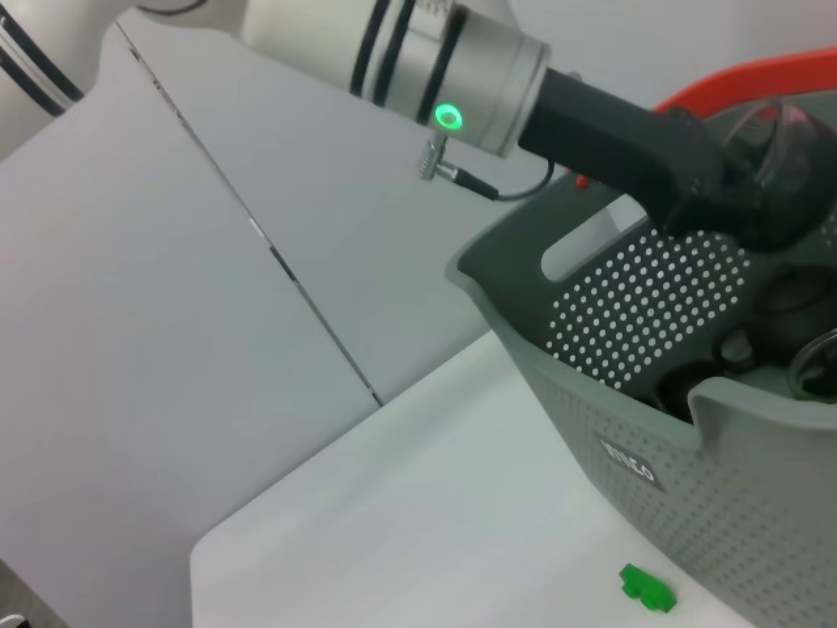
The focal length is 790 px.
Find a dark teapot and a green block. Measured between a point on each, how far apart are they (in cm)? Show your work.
Dark teapot: pixel (794, 310), depth ~ 53.8 cm
Green block: pixel (644, 588), depth ~ 44.8 cm
Offset across the image ~ 20.1 cm
Depth offset = 53.8 - 44.8 = 9.0 cm
Total distance = sqrt(offset across the image**2 + depth offset**2) = sqrt(20.1**2 + 9.0**2) = 22.0 cm
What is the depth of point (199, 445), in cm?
80.0
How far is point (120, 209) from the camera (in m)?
0.725
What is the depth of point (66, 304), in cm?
72.7
